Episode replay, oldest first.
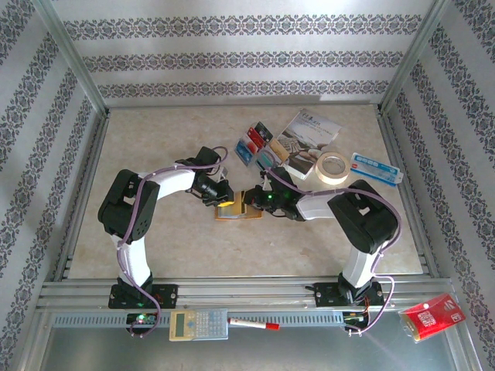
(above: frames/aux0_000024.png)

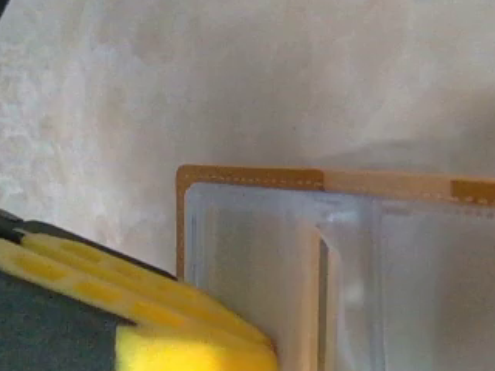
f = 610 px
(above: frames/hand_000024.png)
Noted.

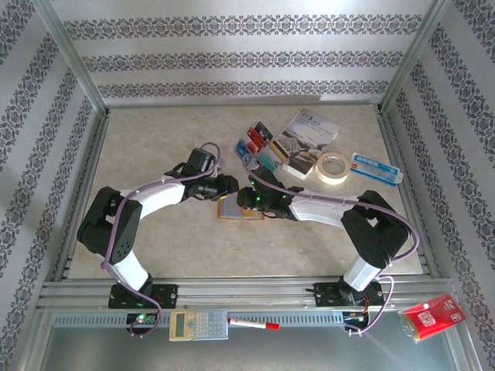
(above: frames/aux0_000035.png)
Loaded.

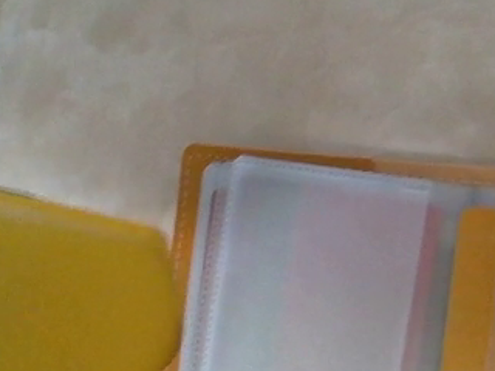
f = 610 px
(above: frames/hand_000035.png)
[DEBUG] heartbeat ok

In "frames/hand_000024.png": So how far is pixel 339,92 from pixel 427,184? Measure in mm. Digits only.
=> 32
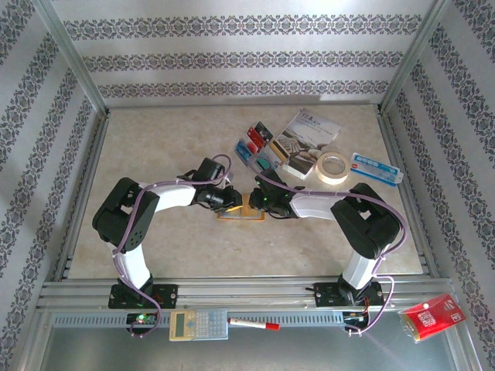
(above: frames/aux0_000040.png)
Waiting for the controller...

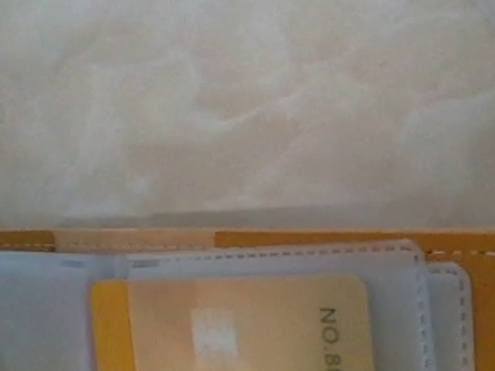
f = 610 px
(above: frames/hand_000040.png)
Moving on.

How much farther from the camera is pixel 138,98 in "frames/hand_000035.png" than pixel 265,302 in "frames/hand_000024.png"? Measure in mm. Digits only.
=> 62
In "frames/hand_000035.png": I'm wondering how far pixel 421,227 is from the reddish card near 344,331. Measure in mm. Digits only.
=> 31
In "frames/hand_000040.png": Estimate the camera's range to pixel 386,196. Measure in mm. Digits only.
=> 95
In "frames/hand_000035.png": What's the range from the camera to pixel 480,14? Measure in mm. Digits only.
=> 137
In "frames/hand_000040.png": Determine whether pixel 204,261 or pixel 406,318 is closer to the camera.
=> pixel 406,318
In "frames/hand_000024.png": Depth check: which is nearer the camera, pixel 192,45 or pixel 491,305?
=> pixel 491,305
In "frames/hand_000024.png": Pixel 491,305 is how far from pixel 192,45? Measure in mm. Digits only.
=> 123
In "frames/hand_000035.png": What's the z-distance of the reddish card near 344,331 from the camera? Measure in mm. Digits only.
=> 140
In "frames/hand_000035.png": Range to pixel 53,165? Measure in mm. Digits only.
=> 233
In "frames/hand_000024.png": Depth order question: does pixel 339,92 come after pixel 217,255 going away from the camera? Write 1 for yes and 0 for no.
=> 0
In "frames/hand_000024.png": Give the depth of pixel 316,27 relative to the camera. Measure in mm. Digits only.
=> 138
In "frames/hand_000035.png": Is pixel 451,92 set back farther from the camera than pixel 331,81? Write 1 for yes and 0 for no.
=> 0
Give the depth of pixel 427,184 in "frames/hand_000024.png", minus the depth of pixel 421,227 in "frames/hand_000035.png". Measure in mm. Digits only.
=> -21
